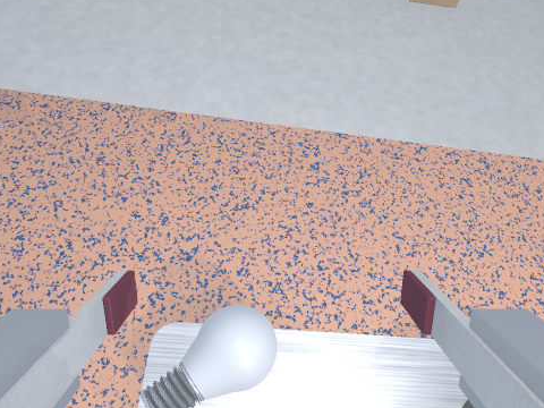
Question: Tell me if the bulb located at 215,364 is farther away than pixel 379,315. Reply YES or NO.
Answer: NO

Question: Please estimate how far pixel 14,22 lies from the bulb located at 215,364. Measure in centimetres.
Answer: I'd say 225.0 cm.

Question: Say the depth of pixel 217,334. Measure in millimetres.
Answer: 187 mm.

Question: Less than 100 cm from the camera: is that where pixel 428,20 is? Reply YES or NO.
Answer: NO

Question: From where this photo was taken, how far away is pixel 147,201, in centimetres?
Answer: 28.0 cm or so.

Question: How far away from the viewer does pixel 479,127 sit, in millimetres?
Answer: It's roughly 1668 mm from the lens.

